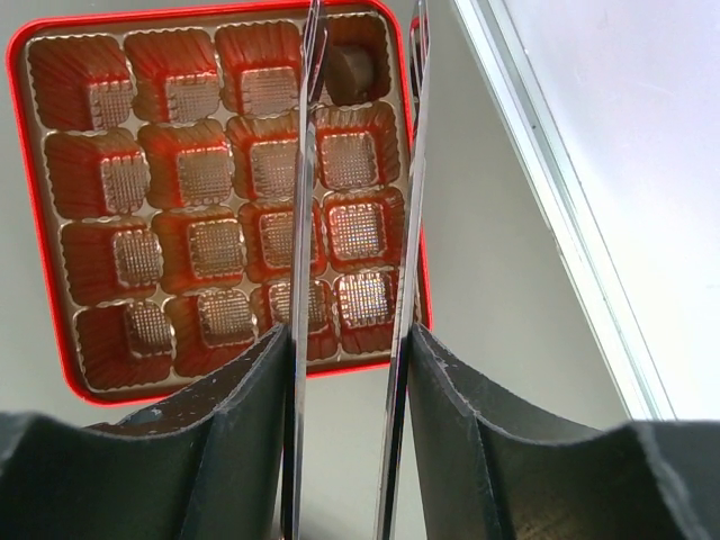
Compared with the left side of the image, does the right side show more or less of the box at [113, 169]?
Less.
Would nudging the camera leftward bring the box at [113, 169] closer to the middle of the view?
Yes.
